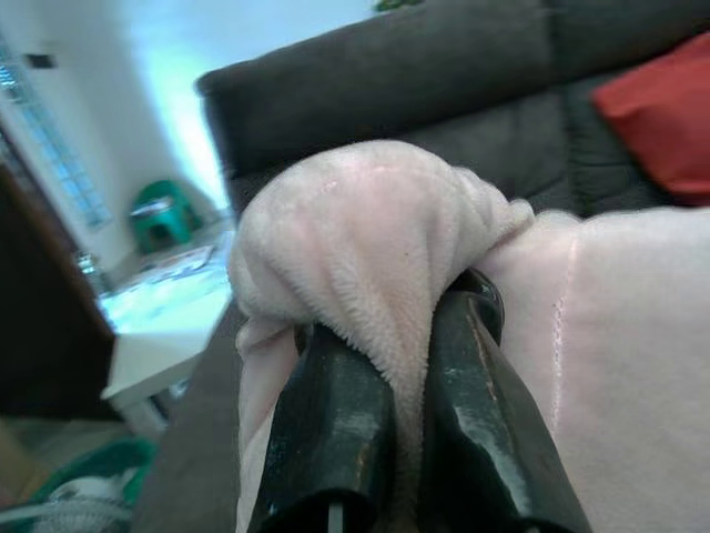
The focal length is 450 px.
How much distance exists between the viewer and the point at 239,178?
915 mm

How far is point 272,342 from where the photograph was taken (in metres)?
0.103

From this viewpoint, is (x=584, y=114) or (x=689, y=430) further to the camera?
(x=584, y=114)

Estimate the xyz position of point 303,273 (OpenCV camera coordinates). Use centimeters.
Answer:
(-0.8, 0.2, 6.8)

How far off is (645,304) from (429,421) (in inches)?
2.73

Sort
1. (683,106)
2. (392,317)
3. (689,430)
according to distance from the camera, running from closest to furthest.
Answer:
(392,317), (689,430), (683,106)

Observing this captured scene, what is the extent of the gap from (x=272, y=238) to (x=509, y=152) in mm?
905

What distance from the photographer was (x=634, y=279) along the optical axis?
103 millimetres

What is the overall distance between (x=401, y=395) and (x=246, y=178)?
89.8 cm

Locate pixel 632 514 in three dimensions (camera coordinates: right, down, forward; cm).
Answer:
(5.2, 4.7, 8.3)

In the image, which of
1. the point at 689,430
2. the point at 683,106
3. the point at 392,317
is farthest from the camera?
the point at 683,106

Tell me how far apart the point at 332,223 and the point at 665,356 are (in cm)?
7.7

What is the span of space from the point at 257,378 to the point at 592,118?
0.975 meters

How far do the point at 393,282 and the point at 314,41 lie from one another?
0.903 metres

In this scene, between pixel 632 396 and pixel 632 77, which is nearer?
pixel 632 396

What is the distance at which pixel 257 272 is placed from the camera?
0.076 m

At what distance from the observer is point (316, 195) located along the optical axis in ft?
0.237

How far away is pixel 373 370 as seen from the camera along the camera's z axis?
2.38 inches

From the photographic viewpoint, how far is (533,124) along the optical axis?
0.896m

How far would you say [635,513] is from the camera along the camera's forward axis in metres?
0.083

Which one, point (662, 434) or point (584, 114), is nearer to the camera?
point (662, 434)

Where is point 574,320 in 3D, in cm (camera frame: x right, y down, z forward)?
(5.1, 1.3, 10.4)

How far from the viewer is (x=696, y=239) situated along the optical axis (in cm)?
10.1
